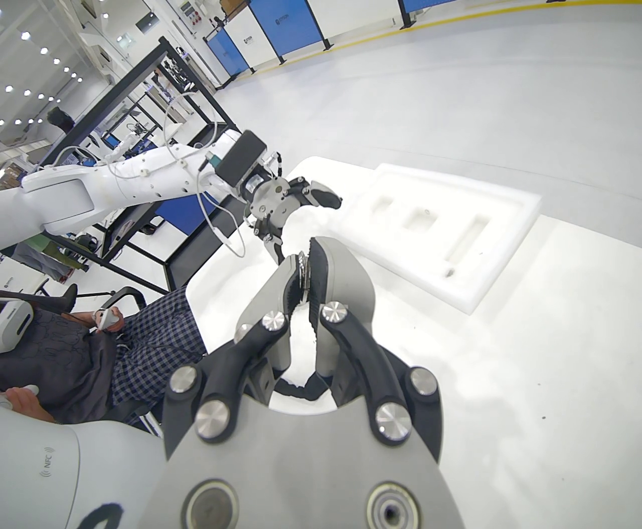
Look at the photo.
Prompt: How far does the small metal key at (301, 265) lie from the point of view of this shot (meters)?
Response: approx. 0.118 m

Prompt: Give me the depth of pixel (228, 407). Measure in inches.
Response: approx. 2.3 in

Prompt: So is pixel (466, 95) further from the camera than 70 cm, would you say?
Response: yes

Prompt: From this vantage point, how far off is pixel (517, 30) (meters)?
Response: approx. 1.497 m

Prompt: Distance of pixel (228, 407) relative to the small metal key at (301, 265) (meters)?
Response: approx. 0.069 m

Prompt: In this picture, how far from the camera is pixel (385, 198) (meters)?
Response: approx. 0.488 m

